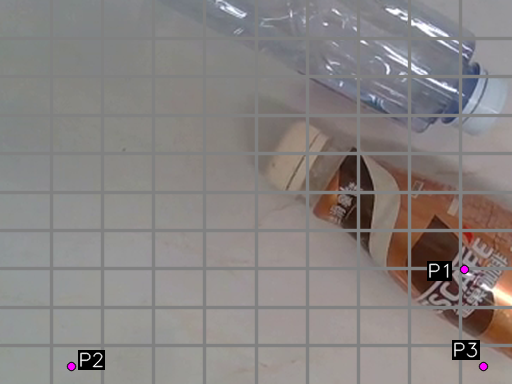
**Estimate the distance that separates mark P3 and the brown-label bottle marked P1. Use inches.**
3 inches

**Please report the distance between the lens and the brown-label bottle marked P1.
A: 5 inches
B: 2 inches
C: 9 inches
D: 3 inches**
C

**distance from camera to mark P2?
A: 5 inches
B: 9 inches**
B

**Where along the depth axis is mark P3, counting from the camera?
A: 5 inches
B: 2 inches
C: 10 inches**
C

